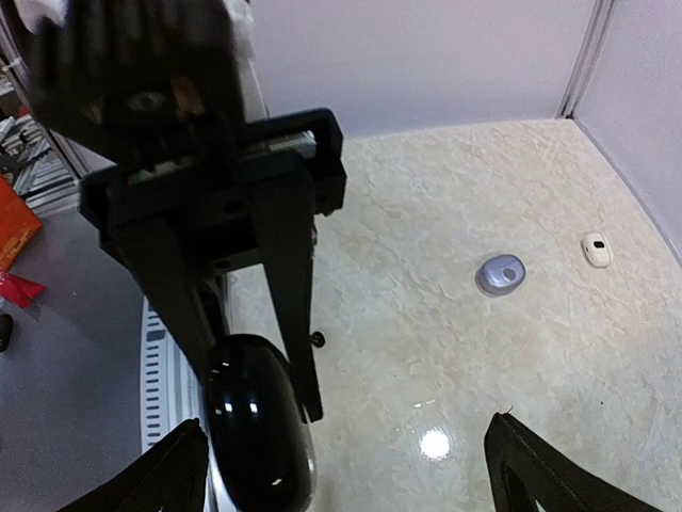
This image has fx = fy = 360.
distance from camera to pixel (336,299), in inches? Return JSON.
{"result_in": 17.3}
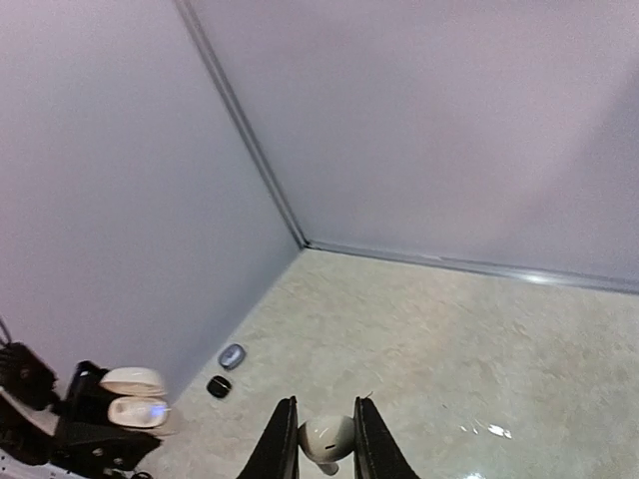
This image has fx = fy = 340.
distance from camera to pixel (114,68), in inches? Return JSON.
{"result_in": 21.4}
